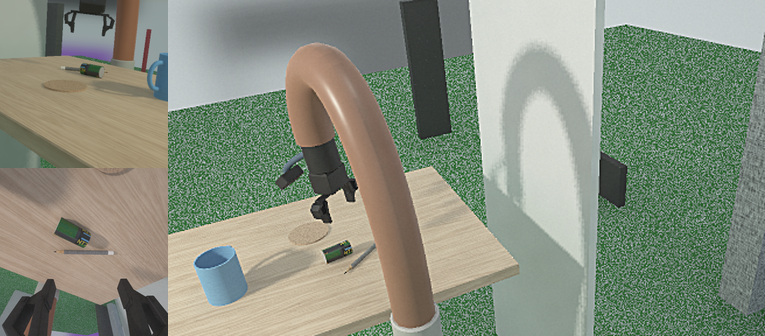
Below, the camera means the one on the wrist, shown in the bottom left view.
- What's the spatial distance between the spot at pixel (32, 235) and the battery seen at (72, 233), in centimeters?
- Roughly 9.3 centimeters in a straight line.
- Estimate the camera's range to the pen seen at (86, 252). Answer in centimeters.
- It's about 21.8 centimeters away.
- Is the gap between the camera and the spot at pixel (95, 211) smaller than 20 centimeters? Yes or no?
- Yes.
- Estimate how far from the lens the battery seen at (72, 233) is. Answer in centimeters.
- I'd estimate 16.0 centimeters.
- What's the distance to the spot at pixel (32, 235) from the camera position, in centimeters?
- I'd estimate 19.2 centimeters.
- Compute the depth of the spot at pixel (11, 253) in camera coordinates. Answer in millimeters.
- It's roughly 222 millimeters from the lens.
